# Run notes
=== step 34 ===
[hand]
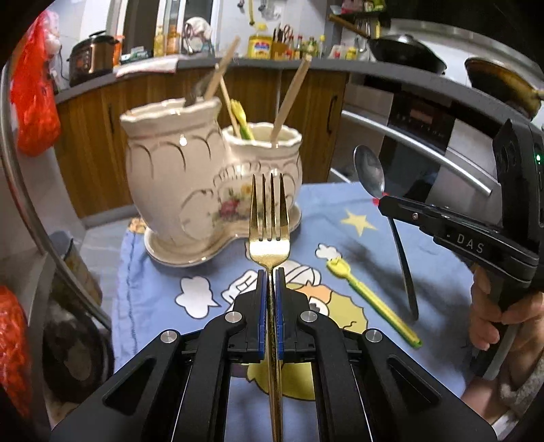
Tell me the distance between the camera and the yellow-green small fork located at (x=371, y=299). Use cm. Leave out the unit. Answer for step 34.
18.3

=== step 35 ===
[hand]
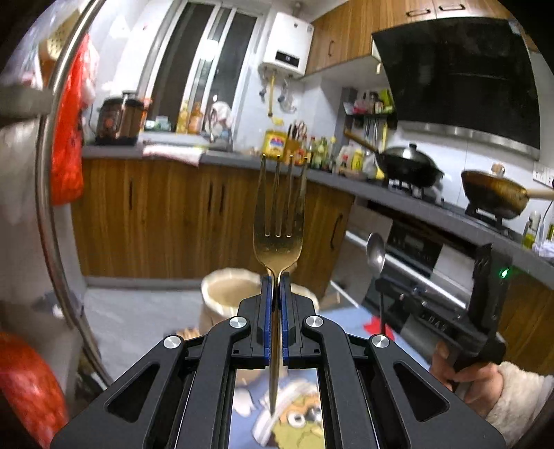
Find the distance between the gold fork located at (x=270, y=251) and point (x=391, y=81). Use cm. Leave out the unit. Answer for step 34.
61.0

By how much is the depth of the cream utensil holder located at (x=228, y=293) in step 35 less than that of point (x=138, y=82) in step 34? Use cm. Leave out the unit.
34.5

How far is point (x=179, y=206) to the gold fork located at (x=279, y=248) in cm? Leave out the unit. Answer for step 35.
96.4

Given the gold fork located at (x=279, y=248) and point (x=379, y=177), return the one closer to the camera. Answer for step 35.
gold fork located at (x=279, y=248)

